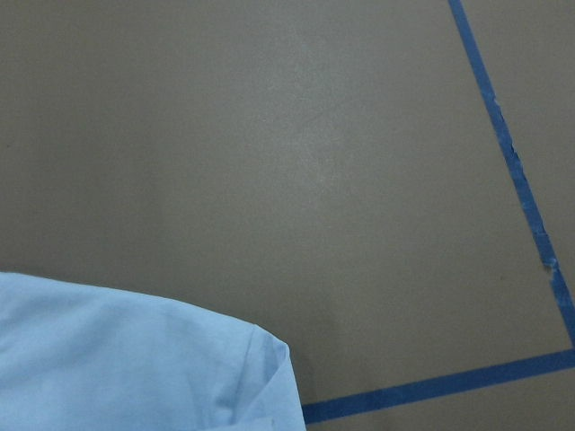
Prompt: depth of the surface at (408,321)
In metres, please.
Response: Around 0.24m.

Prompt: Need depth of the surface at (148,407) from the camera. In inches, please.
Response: Around 9in.

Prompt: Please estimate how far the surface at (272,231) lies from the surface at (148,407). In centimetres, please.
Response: Around 12cm.

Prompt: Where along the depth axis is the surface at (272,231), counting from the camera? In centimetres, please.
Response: Around 26cm.

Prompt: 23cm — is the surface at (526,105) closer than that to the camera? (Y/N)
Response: N.

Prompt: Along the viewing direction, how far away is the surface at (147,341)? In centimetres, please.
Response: Around 23cm.

